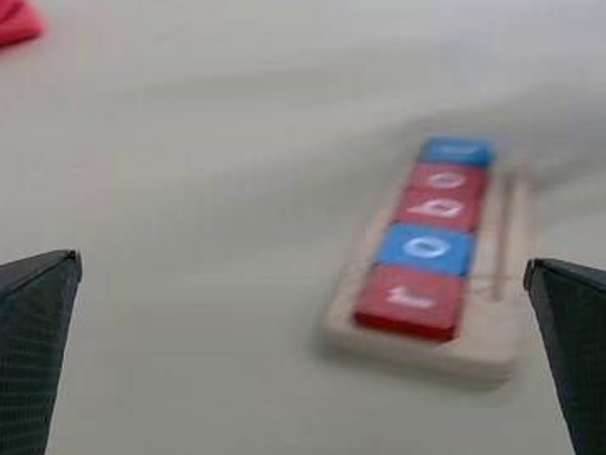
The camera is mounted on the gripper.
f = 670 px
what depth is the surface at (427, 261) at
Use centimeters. 22.0 centimeters
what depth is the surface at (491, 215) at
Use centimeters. 25.4 centimeters
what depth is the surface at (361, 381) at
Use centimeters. 18.6 centimeters
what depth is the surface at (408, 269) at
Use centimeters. 21.5 centimeters
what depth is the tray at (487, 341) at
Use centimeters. 19.0 centimeters
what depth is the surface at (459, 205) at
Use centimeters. 25.4 centimeters
